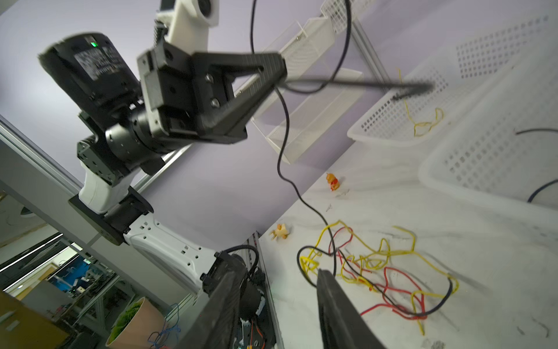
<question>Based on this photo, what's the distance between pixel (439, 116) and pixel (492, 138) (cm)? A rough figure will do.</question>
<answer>~24 centimetres.</answer>
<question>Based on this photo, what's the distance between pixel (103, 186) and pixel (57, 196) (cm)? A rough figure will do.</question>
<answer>~76 centimetres.</answer>
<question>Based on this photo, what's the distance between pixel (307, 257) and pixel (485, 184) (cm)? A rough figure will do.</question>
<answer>~34 centimetres.</answer>
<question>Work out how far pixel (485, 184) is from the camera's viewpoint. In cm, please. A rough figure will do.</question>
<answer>~28 centimetres.</answer>
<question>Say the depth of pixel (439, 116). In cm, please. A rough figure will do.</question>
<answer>~48 centimetres.</answer>
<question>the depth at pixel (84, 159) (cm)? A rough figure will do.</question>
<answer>~24 centimetres.</answer>
